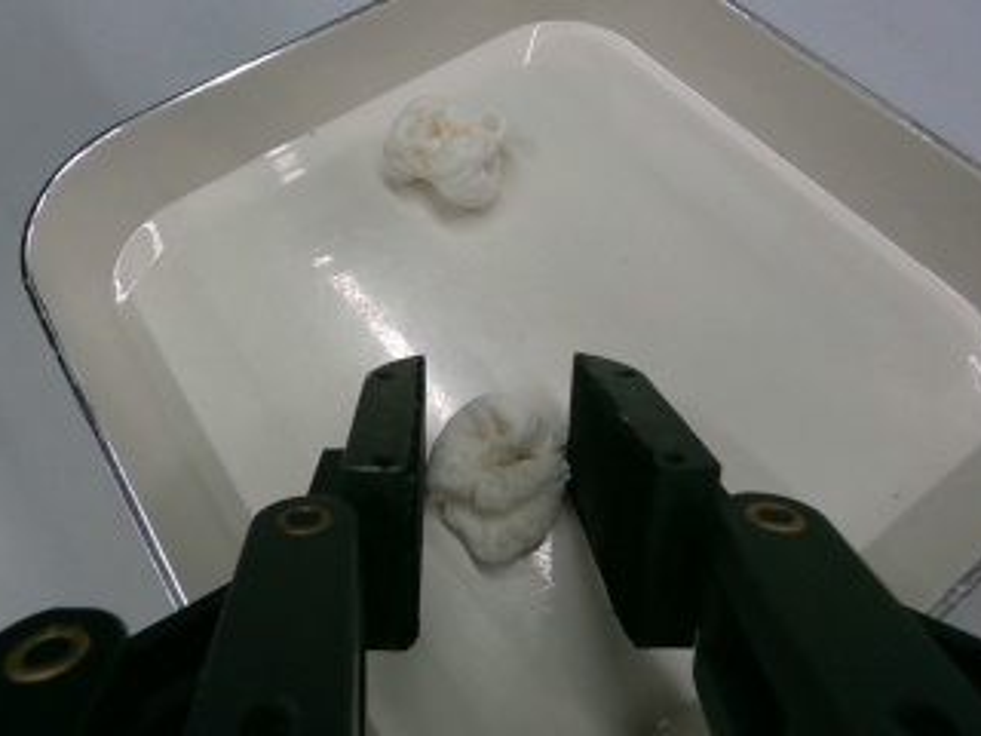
is the shallow white tray seen at [740, 237] left or right of the white cauliflower-like morsel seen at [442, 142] in this picture?
[A] right
[B] left
A
Is the white cauliflower-like morsel too wide to be grasped by fingers that can open only to 1 cm?
[A] No
[B] Yes
B
